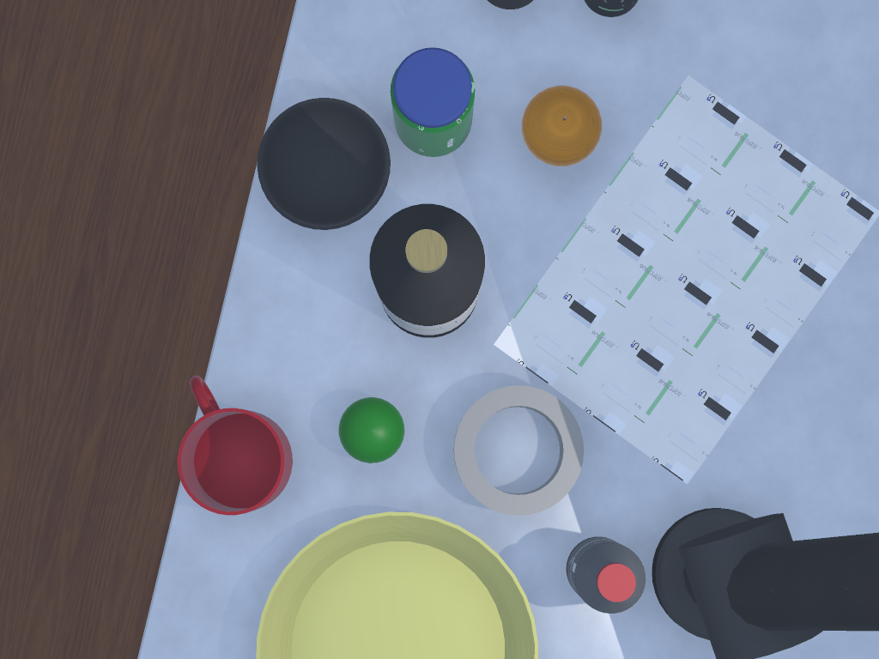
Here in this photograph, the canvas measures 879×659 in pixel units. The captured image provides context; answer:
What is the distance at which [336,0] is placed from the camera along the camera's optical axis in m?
1.634

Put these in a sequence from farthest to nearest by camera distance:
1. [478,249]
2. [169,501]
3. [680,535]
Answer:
[169,501] > [680,535] > [478,249]

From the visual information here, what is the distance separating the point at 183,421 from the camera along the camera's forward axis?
2.469 meters

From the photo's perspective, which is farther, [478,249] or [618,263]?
[618,263]

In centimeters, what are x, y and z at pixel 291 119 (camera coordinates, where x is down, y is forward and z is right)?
(-18.4, 160.5, -13.0)

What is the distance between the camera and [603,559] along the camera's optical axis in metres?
1.466

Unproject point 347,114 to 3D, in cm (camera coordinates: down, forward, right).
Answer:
(-18.9, 160.7, -8.1)

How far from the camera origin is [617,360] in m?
1.613

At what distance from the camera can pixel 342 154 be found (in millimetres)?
1621

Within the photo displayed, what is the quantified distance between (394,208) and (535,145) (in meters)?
0.140

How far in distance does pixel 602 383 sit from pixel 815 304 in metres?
0.201

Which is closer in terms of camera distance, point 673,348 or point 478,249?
point 478,249

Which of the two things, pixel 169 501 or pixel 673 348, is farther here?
pixel 169 501

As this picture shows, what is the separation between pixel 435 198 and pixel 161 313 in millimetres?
939

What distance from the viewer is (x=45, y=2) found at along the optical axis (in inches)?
98.69

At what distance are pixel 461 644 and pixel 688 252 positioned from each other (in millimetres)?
398

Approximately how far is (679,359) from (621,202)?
0.148 m

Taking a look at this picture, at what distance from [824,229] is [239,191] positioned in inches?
42.05

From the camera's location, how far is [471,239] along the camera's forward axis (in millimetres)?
1372

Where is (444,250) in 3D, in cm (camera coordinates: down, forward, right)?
(-5.7, 130.7, 0.3)

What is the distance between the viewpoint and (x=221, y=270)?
2482mm

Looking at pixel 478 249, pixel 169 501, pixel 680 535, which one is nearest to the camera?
pixel 478 249

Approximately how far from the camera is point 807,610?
1273 mm
